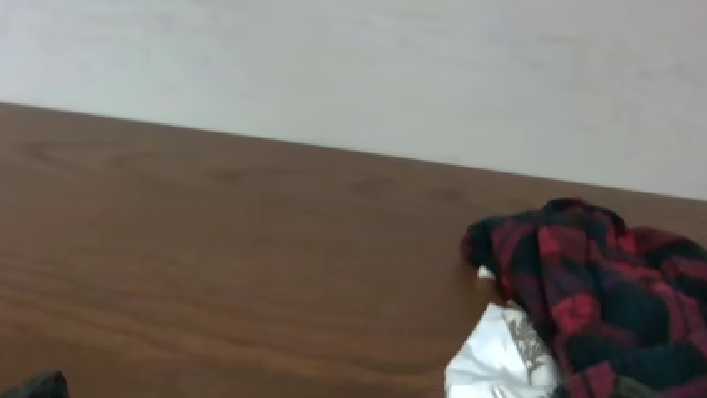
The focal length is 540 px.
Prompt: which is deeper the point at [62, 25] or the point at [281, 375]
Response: The point at [62, 25], I'd say.

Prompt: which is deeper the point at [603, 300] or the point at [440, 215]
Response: The point at [440, 215], I'd say.

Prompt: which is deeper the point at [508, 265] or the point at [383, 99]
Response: The point at [383, 99], I'd say.

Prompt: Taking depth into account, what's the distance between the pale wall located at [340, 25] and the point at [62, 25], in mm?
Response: Around 302 mm.

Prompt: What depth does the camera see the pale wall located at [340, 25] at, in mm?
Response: About 566 mm.

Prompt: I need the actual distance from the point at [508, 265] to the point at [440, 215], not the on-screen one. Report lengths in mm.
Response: Somewhere around 137 mm.

